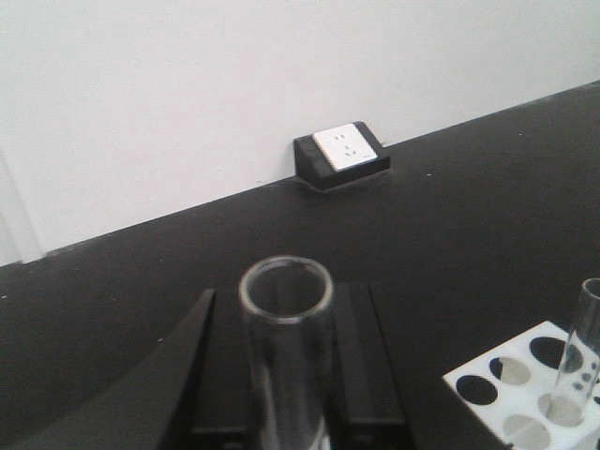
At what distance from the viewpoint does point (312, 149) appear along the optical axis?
30.78 inches

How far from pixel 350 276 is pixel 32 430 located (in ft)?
1.126

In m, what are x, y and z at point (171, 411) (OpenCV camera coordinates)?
(-0.018, 0.031, 0.070)

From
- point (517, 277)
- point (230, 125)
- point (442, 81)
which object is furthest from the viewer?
point (442, 81)

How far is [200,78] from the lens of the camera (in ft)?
2.233

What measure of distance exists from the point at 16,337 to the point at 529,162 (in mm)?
779

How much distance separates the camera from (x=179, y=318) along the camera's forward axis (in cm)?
50.5

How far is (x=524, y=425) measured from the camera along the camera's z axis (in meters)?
0.258

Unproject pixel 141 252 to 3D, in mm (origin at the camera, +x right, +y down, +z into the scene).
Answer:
(-202, 65, 633)

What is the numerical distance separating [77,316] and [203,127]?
32.6 cm

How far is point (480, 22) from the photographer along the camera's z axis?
92.0 cm

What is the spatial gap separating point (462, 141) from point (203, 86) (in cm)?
51.0

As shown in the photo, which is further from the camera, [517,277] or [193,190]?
[193,190]

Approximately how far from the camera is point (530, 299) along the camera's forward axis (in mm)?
484

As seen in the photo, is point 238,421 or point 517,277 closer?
point 238,421

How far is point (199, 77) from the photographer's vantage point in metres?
0.679

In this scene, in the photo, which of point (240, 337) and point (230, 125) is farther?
point (230, 125)

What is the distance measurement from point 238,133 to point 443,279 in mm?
391

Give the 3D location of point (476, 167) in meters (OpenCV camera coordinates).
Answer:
(0.316, -0.064, 0.786)

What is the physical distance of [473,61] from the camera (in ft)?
3.111

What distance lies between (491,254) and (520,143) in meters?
0.388

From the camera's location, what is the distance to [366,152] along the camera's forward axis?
0.794 metres

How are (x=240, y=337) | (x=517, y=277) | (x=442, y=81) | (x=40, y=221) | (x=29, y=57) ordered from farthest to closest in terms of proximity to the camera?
(x=442, y=81) > (x=40, y=221) > (x=29, y=57) > (x=517, y=277) > (x=240, y=337)
